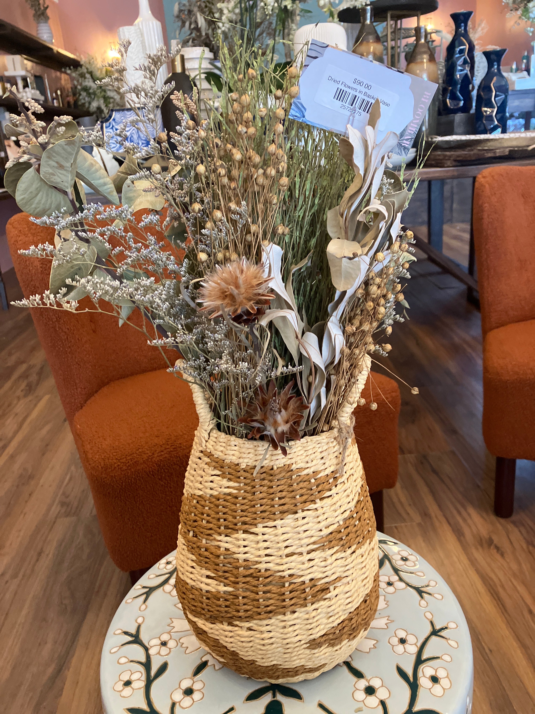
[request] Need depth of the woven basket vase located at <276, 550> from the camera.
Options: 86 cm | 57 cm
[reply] 86 cm
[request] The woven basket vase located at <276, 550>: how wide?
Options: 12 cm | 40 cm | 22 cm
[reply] 22 cm
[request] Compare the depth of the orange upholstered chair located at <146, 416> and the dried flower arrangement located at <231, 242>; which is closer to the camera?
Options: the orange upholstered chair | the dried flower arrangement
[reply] the dried flower arrangement
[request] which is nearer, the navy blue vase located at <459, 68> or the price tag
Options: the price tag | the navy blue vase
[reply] the price tag
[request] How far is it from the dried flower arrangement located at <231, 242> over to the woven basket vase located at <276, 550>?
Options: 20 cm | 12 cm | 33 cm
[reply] 33 cm
